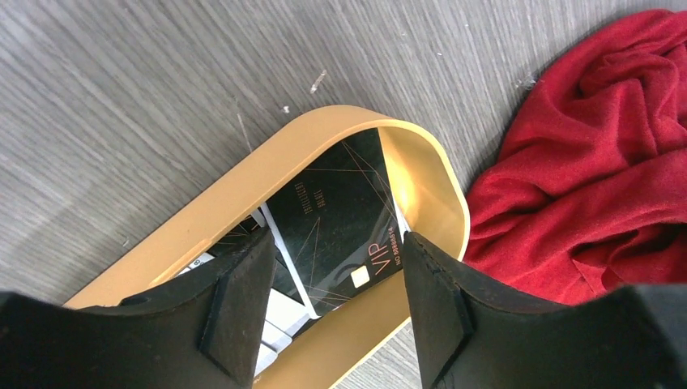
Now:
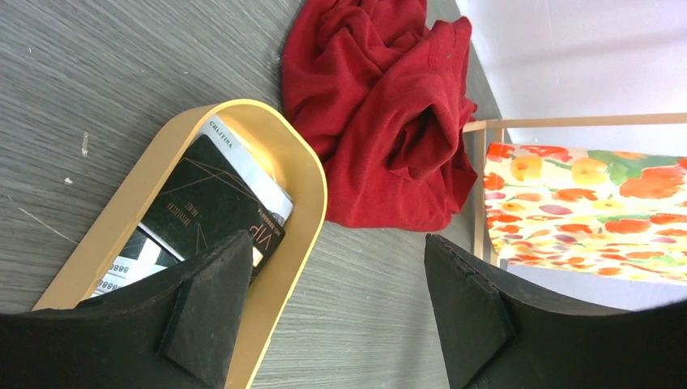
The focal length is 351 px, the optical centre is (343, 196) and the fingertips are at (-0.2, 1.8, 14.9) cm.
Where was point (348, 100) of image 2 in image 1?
[598, 164]
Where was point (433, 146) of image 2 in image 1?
[671, 268]
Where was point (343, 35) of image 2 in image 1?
[632, 87]
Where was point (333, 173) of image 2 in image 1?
[521, 233]
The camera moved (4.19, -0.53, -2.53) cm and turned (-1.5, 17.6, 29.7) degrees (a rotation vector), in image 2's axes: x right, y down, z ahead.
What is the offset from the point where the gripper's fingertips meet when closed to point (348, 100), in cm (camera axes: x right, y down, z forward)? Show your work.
In image 1: (598, 164)
Lens distortion: small
With the camera's turn undone = (598, 164) rotated by (1.5, -17.6, -29.7) degrees = (422, 79)
Shift in x = 422 - 348 = 74 px
Pixels from centre = 422 - 343 = 79 px
Depth = (focal length · move right - pixels from centre · move ahead) / shift = (351 · 4.19 - 79 · (-2.53)) / 74 = (1470.69 - (-199.87)) / 74 = 1670.56 / 74 = 22.6 cm
Right of the camera = (x - centre x) · depth / focal length = (348 - 343) · 22.6 / 351 = 0.3 cm
Down from the camera = (y - centre y) · depth / focal length = (100 - 196) · 22.6 / 351 = -6.2 cm
From the fingertips = (right, down, depth) - fingertips = (0.3, -6.2, 22.6) - (-0.2, 1.8, 14.9) = (0.5, -8.0, 7.7) cm
Between the fingers? no
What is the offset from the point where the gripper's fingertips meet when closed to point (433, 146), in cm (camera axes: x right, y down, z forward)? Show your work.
In image 1: (671, 268)
Lens distortion: small
With the camera's turn undone = (671, 268) rotated by (1.5, -17.6, -29.7) degrees = (506, 131)
Shift in x = 506 - 433 = 73 px
Pixels from centre = 506 - 343 = 163 px
Depth = (focal length · move right - pixels from centre · move ahead) / shift = (351 · 4.19 - 163 · (-2.53)) / 73 = (1470.69 - (-412.39)) / 73 = 1883.08 / 73 = 25.8 cm
Right of the camera = (x - centre x) · depth / focal length = (433 - 343) · 25.8 / 351 = 6.6 cm
Down from the camera = (y - centre y) · depth / focal length = (146 - 196) · 25.8 / 351 = -3.7 cm
From the fingertips = (right, down, depth) - fingertips = (6.6, -3.7, 25.8) - (-0.2, 1.8, 14.9) = (6.8, -5.5, 10.9) cm
Between the fingers? no
